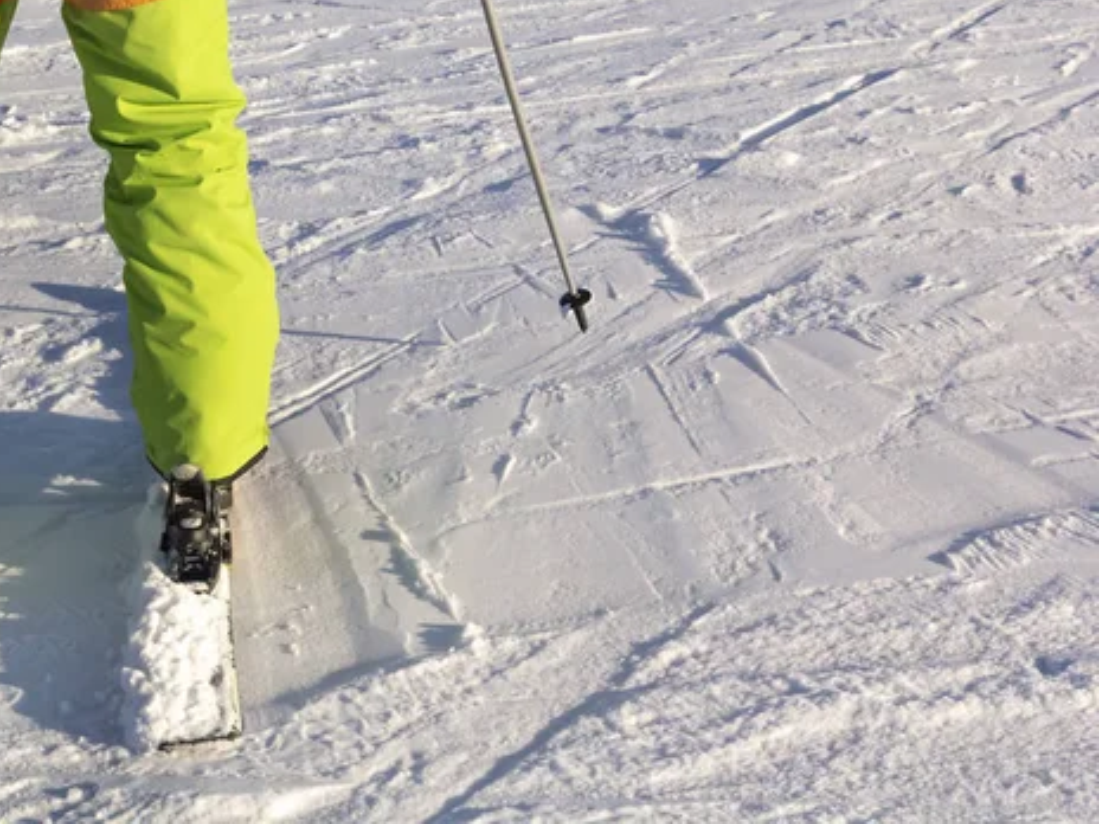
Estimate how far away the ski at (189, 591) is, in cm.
238.5
